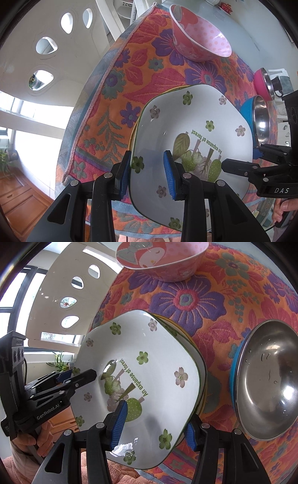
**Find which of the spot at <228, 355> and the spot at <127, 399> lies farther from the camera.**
The spot at <127, 399>

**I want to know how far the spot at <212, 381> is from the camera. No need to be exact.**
12 cm

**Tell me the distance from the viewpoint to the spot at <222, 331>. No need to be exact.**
11 cm

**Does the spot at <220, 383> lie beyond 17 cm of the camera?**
No

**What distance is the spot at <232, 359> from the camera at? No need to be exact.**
11 cm

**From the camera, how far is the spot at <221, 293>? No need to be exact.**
10 cm

